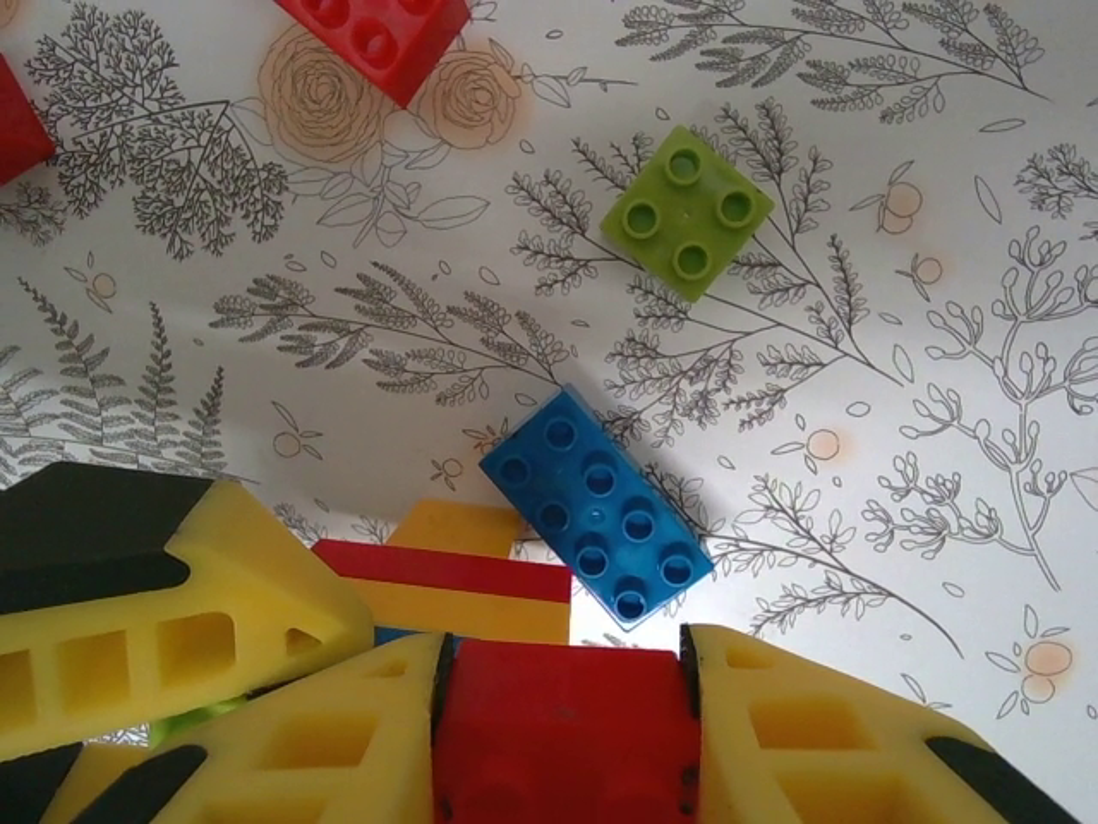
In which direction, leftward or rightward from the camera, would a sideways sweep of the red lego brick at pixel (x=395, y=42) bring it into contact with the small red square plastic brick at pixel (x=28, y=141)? leftward
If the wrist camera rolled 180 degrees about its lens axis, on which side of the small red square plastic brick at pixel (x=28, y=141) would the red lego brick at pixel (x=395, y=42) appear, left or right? left
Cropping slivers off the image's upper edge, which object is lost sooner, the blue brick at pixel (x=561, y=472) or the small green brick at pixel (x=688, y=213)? the small green brick
